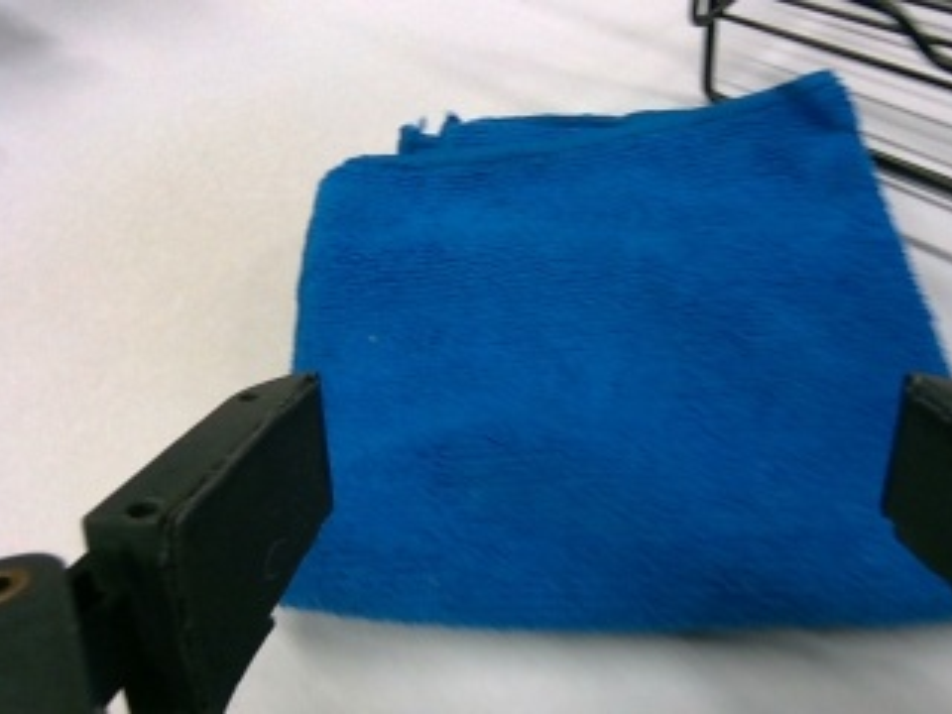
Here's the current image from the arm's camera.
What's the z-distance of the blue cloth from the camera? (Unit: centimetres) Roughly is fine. 17 centimetres.
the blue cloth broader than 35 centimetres No.
